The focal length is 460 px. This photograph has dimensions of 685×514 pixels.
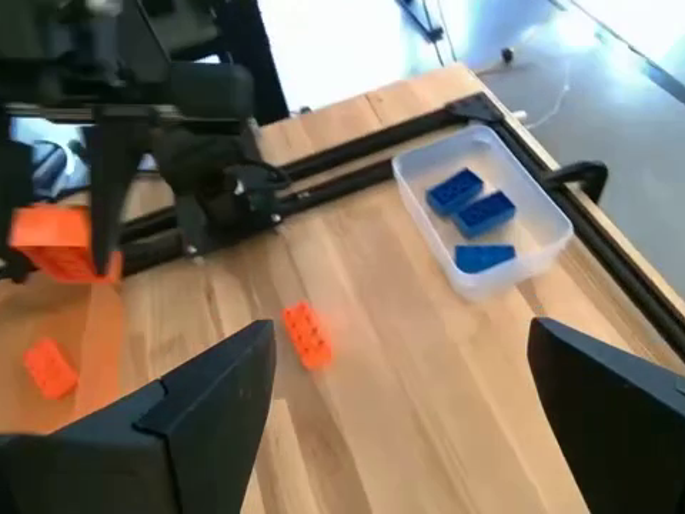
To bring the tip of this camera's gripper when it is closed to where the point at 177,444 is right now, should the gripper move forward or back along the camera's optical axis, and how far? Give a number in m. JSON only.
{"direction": "back", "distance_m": 0.045}

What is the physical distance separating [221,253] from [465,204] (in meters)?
0.30

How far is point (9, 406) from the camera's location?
19.27 inches

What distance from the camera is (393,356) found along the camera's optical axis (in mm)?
464

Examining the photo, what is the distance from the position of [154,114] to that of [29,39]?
5.8 centimetres

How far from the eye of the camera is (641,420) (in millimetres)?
67

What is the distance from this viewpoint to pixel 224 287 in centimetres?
54.4

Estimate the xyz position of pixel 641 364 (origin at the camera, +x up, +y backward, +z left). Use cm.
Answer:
(-1.9, -7.7, -5.2)

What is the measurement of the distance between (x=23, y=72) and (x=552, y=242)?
0.46 metres

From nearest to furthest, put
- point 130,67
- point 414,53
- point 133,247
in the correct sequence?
1. point 130,67
2. point 133,247
3. point 414,53

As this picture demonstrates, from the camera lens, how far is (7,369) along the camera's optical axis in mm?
511

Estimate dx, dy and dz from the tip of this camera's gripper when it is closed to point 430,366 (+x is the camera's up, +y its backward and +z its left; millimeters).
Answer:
(-88, -343, -71)

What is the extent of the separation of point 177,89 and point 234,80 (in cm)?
3.3

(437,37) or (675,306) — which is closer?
(675,306)

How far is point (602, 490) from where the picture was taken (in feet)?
0.25

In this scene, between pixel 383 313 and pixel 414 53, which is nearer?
pixel 383 313

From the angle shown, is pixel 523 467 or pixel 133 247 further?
pixel 133 247

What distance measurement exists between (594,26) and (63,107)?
252.2cm

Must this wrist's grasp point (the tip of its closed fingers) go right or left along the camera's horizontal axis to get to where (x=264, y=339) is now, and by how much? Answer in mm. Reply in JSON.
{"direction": "left", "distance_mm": 31}

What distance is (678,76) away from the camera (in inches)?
72.88

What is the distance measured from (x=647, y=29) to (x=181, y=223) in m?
2.40

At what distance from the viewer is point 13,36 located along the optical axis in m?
0.20

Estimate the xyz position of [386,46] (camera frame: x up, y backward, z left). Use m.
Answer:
(1.000, -2.189, -0.209)

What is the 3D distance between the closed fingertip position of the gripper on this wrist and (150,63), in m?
0.20

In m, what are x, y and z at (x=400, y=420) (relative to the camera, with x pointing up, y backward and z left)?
(-0.152, -0.427, -0.054)

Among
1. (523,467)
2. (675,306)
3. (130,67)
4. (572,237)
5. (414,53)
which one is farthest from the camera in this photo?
(414,53)

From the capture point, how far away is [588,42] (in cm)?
206.7
